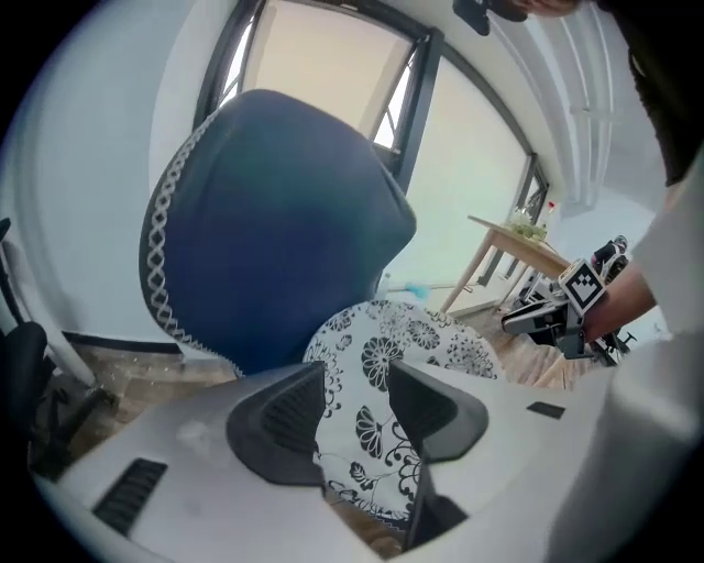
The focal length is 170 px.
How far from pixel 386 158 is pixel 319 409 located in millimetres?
875

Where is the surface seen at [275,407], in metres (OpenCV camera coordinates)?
(-0.030, 0.049, 0.052)

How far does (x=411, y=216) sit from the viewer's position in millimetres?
352

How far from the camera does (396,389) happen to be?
8.4 centimetres

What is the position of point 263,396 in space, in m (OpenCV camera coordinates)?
(-0.034, 0.044, 0.051)

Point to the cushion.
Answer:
(407, 341)

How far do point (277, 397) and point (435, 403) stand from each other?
0.064 meters

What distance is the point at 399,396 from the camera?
0.262 ft

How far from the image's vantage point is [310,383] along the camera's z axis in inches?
3.05

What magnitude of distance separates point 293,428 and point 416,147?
0.958 metres

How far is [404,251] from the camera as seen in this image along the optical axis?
3.455 ft

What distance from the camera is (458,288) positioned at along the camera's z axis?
0.796 meters

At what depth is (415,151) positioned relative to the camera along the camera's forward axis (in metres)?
0.641

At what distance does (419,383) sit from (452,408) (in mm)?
20

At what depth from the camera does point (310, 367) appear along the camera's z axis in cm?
8.5
